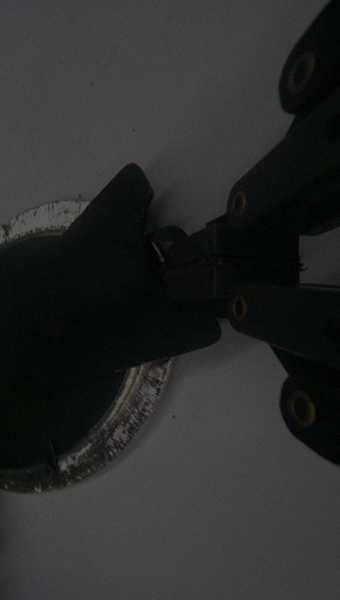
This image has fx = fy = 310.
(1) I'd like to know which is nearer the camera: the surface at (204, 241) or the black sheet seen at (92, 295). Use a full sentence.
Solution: Of the two, the surface at (204, 241) and the black sheet seen at (92, 295), the one nearest the camera is the surface at (204, 241).
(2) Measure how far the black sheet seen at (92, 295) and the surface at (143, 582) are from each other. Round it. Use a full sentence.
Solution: The actual distance between the black sheet seen at (92, 295) and the surface at (143, 582) is close to 5 inches.
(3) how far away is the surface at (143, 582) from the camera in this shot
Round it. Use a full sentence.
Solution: In camera coordinates, the surface at (143, 582) has a depth of 5 inches.
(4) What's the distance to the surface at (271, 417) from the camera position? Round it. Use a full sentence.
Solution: The surface at (271, 417) lies at roughly 4 inches from the camera.
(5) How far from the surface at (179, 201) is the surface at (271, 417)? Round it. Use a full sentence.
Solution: Between the surface at (271, 417) and the surface at (179, 201), the distance is 3 inches.
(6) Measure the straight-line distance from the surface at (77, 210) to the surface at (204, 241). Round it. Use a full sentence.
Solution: The surface at (77, 210) and the surface at (204, 241) sit about 3 inches from each other.
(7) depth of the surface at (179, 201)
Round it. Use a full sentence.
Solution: The distance between the camera and the surface at (179, 201) comes out to 5 inches.
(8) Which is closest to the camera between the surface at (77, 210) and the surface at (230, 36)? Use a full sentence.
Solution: Out of the surface at (77, 210) and the surface at (230, 36), closest to the camera is the surface at (230, 36).
